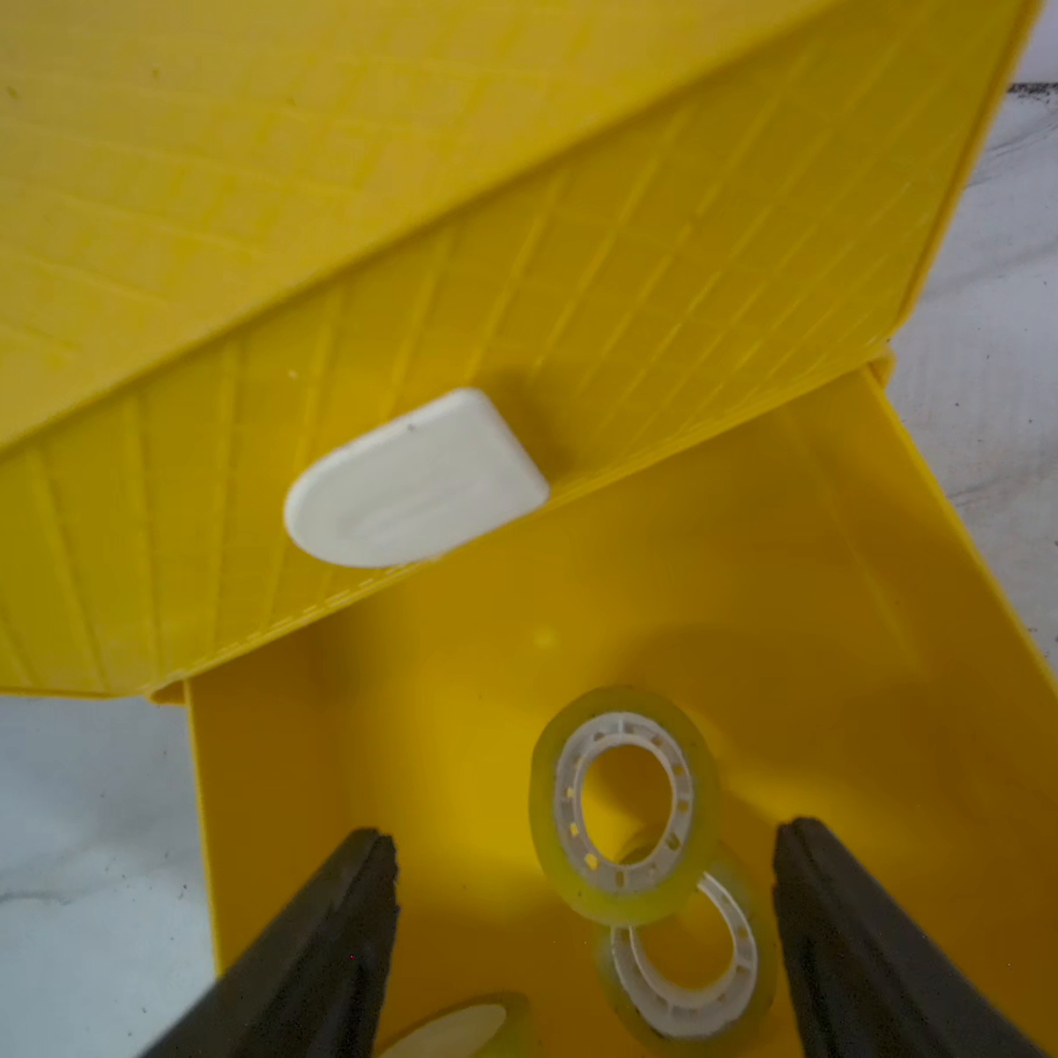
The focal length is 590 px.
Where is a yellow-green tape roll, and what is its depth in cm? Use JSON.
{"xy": [622, 894], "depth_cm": 13.9}
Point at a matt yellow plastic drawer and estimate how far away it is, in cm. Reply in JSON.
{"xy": [128, 240], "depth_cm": 8.2}
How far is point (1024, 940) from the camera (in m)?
0.144
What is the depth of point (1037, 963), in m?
0.141
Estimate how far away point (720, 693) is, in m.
0.177
